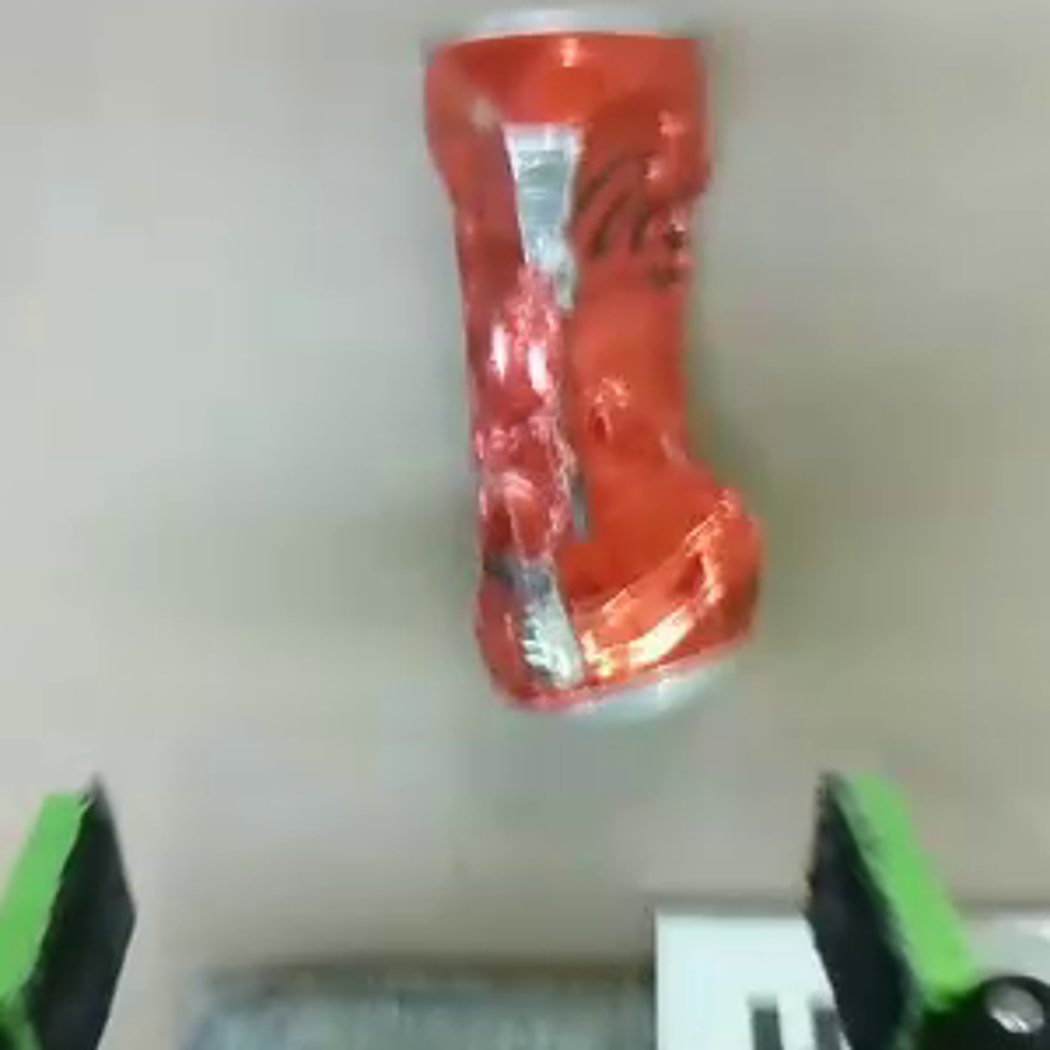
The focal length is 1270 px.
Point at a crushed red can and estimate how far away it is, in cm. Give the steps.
Position in the image: (582, 355)
Endpoints: (564, 28), (630, 686)
Size in pixels = sqrt((630 - 564)**2 + (686 - 28)**2) = 661 px
Physical size ~ 11.7 cm
Depth = focal length * physical size / size in pixels = 1270 * 11.7 / 661 = 22.5 cm
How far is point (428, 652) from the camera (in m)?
0.279
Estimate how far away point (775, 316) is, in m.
0.257
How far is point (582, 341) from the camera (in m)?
0.226
